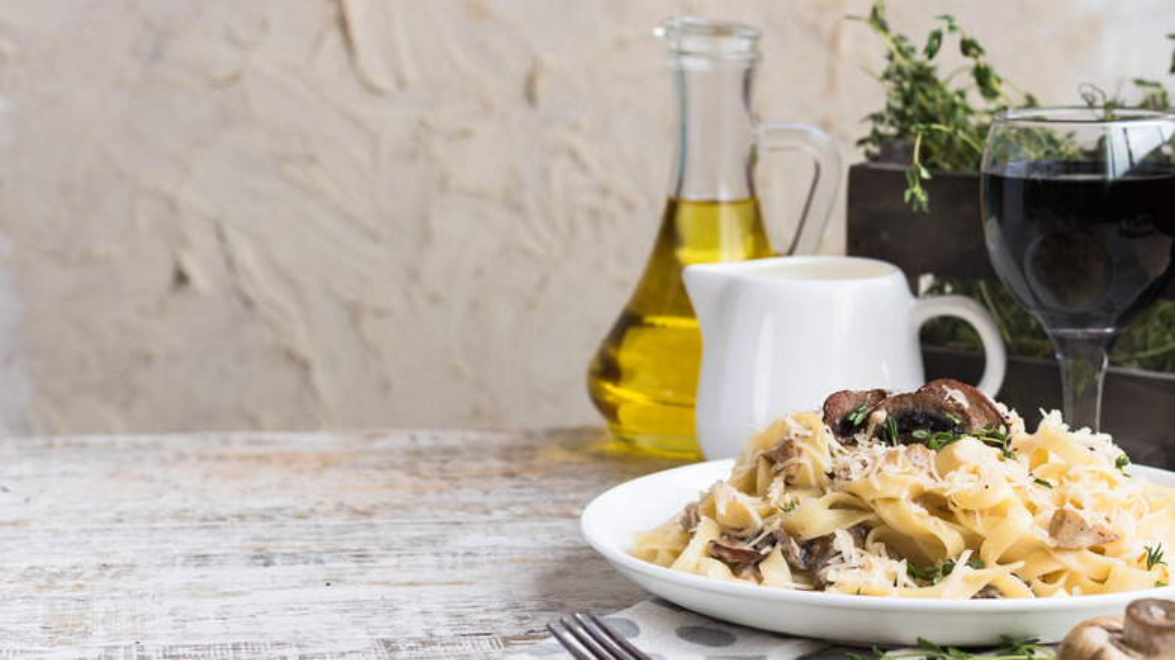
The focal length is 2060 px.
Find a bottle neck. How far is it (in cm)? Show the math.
Position in the image: (713, 130)
Edges: (713, 61), (713, 199)
Size in the image = 199 - 61 = 138 px
Physical size ≈ 6.3 cm
Distance = focal length * physical size / size in the image = 2060 * 6.3 / 138 = 94.0 cm
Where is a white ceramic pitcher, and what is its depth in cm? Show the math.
Position in the image: (811, 338)
Edges: (702, 356), (985, 311)
Size in the image = sqrt((985 - 702)^2 + (356 - 311)^2) = 287 px
Physical size ≈ 12.1 cm
Distance = focal length * physical size / size in the image = 2060 * 12.1 / 287 = 86.9 cm
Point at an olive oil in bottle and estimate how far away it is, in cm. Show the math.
Position in the image: (699, 231)
Edges: (639, 445), (753, 29)
Size in the image = sqrt((753 - 639)^2 + (445 - 29)^2) = 431 px
Physical size ≈ 19.8 cm
Distance = focal length * physical size / size in the image = 2060 * 19.8 / 431 = 94.6 cm
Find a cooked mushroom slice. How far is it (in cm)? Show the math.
Position in the image: (916, 416)
Edges: (871, 416), (963, 413)
Size in the image = sqrt((963 - 871)^2 + (416 - 413)^2) = 92 px
Physical size ≈ 3.3 cm
Distance = focal length * physical size / size in the image = 2060 * 3.3 / 92 = 73.9 cm
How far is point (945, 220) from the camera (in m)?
0.955
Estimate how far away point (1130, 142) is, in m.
0.828
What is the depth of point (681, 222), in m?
0.954
